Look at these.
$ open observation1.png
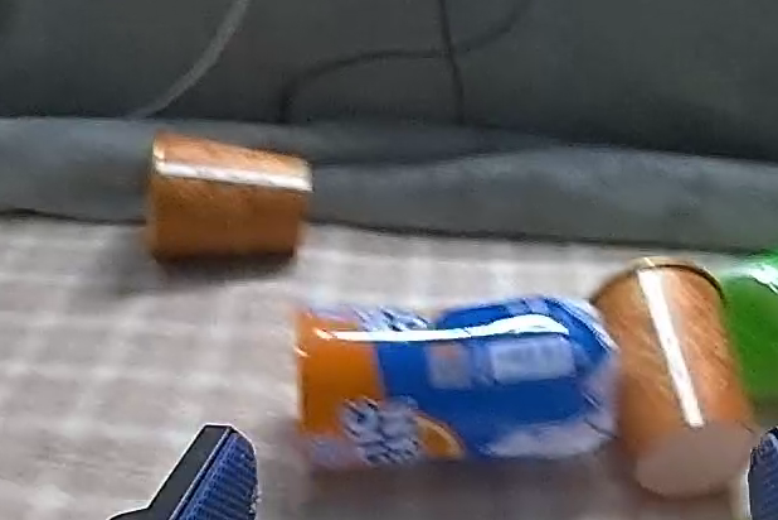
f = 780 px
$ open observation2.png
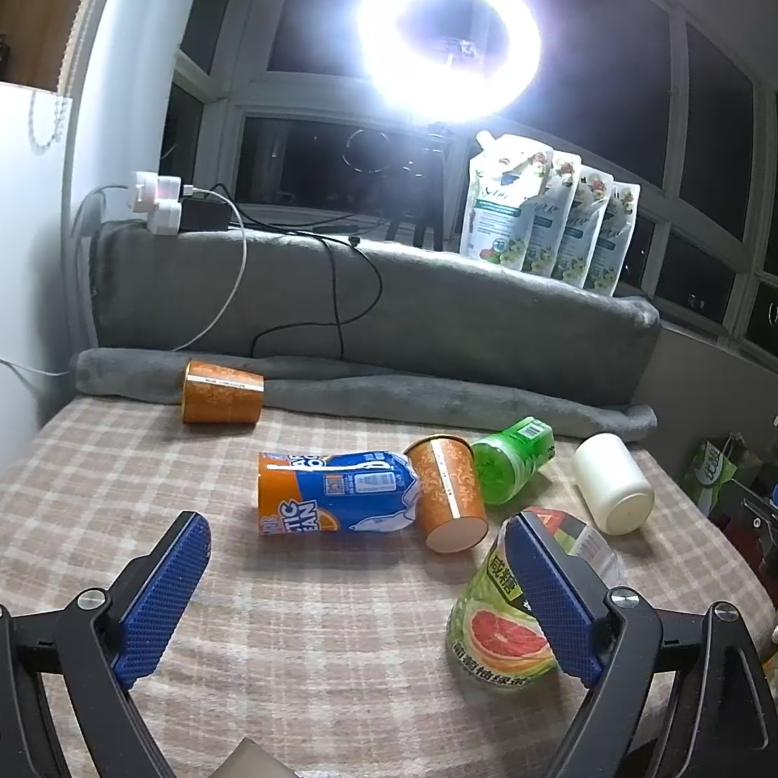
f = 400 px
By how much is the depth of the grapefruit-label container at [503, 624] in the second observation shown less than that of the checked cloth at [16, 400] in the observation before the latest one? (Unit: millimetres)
108 mm
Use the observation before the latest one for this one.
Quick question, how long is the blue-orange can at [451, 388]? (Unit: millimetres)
117 mm
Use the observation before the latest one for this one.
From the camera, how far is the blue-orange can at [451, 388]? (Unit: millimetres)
275 mm
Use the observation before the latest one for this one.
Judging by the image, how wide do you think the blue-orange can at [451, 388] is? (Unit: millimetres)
58 mm
